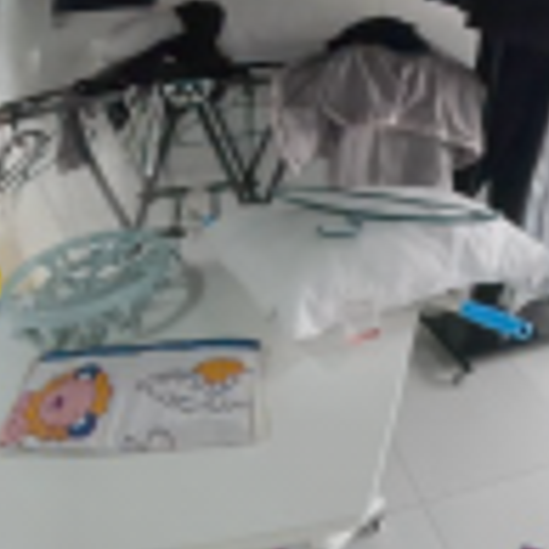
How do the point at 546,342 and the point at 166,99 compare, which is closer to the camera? The point at 166,99 is nearer.
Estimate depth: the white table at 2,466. The depth is 0.50 m.
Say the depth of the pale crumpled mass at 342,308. The camera is 0.65 m from the pale crumpled mass at 342,308.
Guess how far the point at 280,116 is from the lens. 1.25 m from the camera.
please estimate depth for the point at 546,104 It's roughly 1.28 m from the lens.
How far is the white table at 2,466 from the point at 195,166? They're about 1.53 m apart.
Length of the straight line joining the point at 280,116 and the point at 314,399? Around 0.87 m, point to point.
